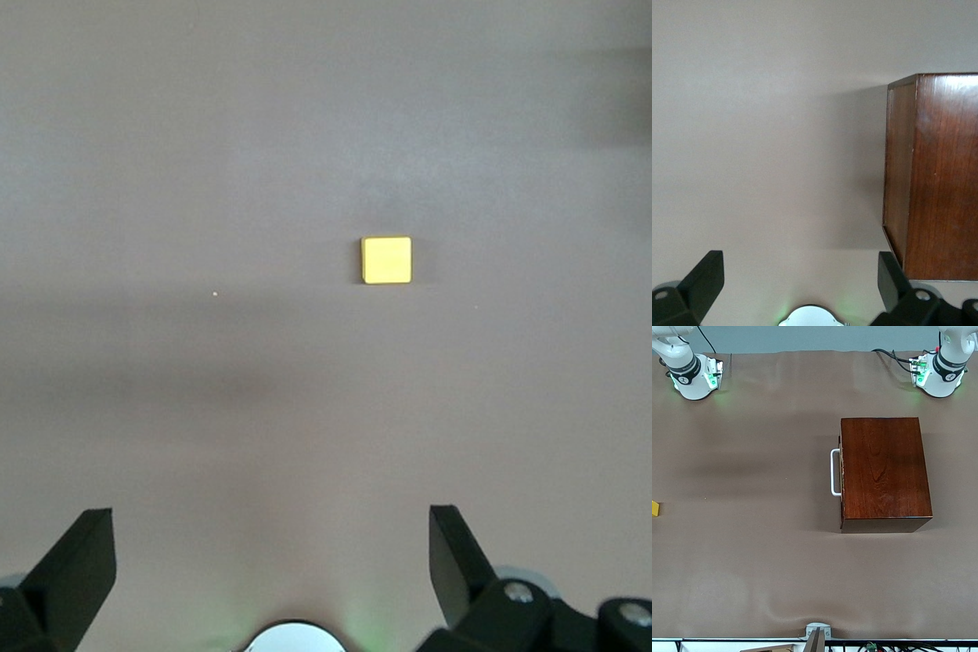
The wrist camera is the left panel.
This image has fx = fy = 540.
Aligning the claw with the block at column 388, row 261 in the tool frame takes 102 millimeters to the right and 77 millimeters up.
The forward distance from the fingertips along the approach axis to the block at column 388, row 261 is 431 millimeters.
